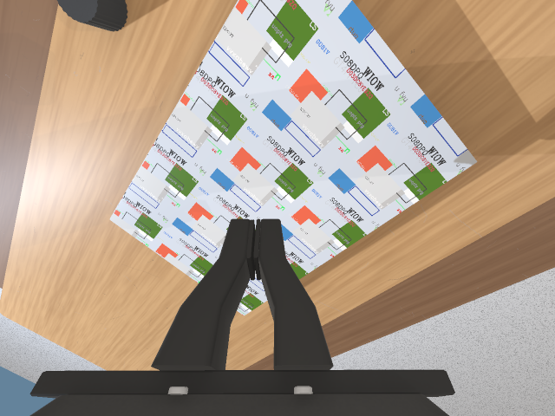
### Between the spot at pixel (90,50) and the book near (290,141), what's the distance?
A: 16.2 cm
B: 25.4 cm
A: 16.2 cm

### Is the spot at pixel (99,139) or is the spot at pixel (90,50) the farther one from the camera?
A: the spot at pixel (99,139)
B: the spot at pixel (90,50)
A: the spot at pixel (99,139)

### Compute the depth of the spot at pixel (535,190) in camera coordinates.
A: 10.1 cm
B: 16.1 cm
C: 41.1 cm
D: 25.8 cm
B: 16.1 cm

